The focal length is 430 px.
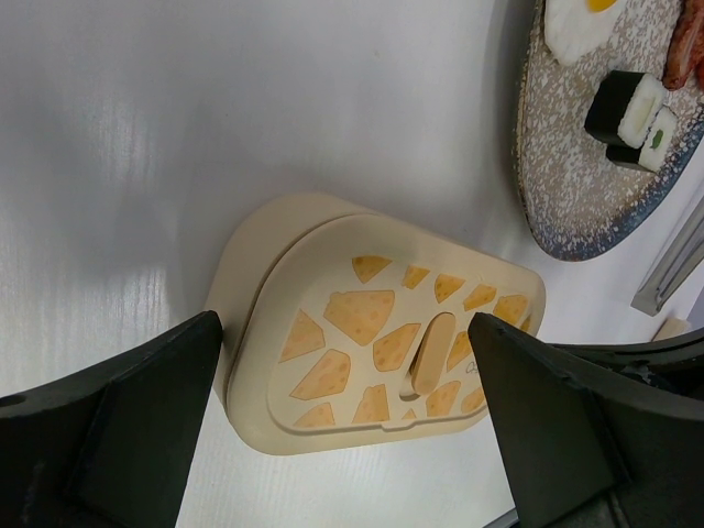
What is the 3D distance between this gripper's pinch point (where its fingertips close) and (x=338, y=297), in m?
0.010

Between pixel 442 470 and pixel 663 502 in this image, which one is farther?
pixel 442 470

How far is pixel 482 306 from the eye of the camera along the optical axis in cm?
21.0

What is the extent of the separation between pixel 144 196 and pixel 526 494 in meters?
0.149

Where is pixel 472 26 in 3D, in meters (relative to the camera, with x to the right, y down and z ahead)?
(0.057, -0.115, 0.203)

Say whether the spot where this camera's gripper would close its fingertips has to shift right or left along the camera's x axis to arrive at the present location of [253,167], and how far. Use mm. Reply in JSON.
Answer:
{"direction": "left", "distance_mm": 37}

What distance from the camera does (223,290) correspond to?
6.43 inches

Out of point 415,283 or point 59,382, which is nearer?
point 59,382

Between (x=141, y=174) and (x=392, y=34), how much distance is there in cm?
11.6

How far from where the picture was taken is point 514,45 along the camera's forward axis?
0.224 meters

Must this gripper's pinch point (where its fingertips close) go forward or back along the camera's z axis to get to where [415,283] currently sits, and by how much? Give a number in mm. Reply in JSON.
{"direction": "forward", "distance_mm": 26}

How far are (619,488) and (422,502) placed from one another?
0.344 meters

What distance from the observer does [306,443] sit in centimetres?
17.3

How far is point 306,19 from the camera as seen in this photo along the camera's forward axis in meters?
0.158

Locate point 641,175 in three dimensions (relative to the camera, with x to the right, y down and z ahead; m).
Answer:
(0.240, -0.077, 0.353)

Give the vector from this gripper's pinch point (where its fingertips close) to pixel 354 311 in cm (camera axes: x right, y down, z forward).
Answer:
(0.2, -0.3, 1.2)

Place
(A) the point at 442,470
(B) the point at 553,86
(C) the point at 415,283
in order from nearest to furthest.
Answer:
(C) the point at 415,283 < (B) the point at 553,86 < (A) the point at 442,470

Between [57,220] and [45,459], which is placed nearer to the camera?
[45,459]

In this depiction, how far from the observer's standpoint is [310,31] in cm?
16.1

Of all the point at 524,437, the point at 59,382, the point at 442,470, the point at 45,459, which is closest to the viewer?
the point at 45,459

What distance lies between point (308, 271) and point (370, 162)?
0.262 ft

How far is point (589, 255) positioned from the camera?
1.067 ft

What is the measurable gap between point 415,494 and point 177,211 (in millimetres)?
312

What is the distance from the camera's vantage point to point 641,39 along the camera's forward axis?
0.908 feet

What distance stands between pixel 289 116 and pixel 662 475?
6.16 inches

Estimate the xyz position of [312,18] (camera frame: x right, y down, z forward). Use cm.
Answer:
(-1.5, -9.3, 15.9)

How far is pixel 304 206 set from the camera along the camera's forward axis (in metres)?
0.162
